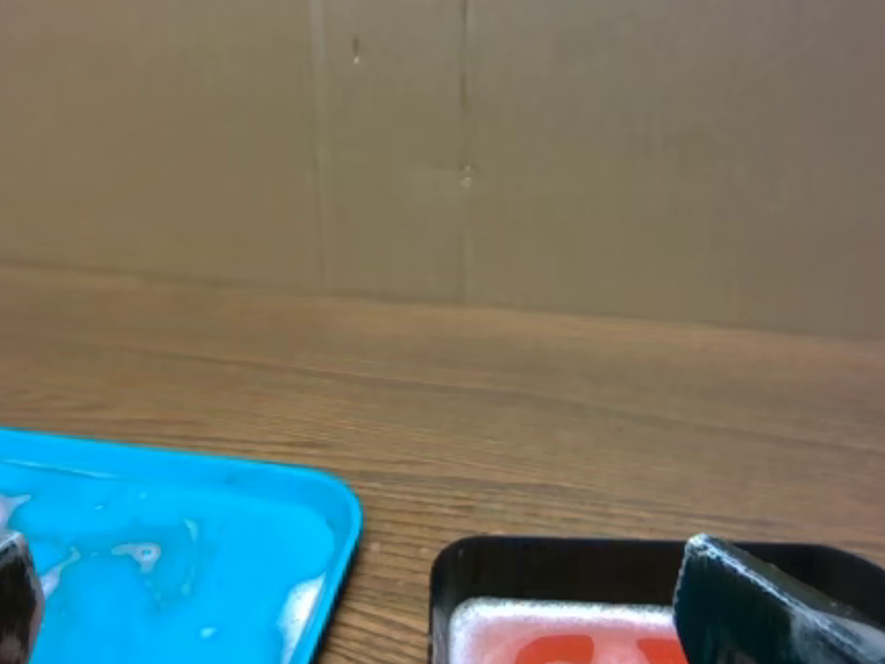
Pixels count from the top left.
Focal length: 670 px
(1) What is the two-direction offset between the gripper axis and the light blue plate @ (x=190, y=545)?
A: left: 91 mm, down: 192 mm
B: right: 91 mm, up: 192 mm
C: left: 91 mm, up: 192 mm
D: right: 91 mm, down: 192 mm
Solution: A
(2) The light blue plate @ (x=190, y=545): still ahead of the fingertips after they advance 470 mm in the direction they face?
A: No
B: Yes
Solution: A
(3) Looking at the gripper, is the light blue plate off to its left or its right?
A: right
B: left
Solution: B
